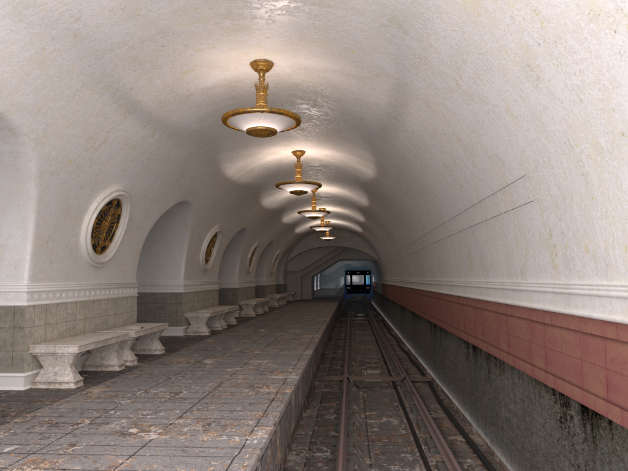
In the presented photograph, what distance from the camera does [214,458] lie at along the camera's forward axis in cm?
387

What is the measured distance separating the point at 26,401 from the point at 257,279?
1866 centimetres

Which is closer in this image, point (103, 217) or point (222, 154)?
point (103, 217)

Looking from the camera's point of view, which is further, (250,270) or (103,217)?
(250,270)

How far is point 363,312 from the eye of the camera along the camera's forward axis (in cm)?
3824

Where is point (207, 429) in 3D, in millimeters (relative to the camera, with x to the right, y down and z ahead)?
(-902, 1645, 4610)

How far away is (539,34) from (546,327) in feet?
8.70

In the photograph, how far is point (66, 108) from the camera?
5.92 metres

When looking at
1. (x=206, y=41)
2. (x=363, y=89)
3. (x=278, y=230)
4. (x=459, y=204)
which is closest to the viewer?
(x=206, y=41)

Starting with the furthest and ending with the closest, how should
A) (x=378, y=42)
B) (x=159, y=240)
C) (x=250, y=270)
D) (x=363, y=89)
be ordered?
(x=250, y=270), (x=159, y=240), (x=363, y=89), (x=378, y=42)

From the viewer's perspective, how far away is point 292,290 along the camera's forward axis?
32405 mm

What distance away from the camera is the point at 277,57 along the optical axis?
675 centimetres

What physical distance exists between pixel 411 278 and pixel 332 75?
389 inches

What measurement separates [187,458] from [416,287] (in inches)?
451

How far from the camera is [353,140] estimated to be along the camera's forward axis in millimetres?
9917

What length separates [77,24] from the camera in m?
5.00

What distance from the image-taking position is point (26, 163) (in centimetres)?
598

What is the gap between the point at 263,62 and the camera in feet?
22.4

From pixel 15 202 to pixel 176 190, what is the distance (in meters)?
3.99

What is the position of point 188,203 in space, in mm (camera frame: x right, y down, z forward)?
(-2601, -668, 11279)

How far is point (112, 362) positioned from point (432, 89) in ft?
18.3

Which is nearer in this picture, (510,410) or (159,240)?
(510,410)

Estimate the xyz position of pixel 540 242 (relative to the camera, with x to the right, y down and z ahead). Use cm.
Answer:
(206, 6, 494)
